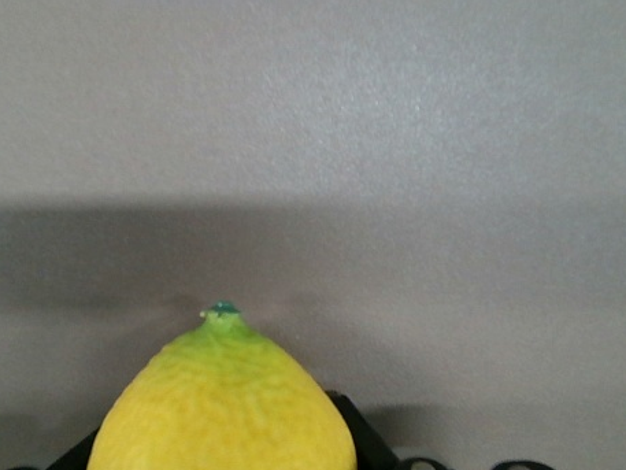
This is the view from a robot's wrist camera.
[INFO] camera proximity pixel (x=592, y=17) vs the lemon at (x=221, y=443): The lemon at (x=221, y=443).
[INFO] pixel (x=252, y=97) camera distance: 142 mm.
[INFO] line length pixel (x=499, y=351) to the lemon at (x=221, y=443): 91 mm.
